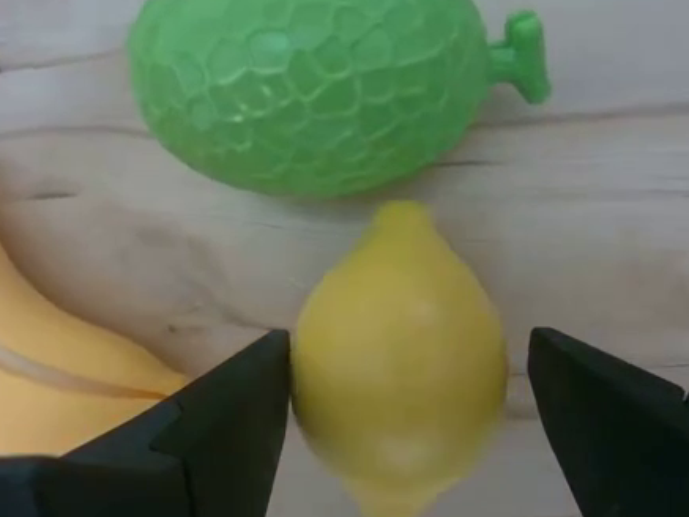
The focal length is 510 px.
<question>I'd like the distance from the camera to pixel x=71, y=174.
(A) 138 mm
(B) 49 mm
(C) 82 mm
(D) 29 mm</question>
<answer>(A) 138 mm</answer>
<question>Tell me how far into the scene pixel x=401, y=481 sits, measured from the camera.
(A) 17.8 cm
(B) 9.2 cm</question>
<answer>(B) 9.2 cm</answer>
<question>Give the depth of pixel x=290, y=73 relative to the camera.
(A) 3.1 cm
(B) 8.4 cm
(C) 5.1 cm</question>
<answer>(B) 8.4 cm</answer>
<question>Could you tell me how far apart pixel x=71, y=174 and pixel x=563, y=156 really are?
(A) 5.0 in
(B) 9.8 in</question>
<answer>(A) 5.0 in</answer>
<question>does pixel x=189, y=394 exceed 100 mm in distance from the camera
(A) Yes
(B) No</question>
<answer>(B) No</answer>
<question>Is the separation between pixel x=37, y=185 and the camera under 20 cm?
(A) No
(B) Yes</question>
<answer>(B) Yes</answer>
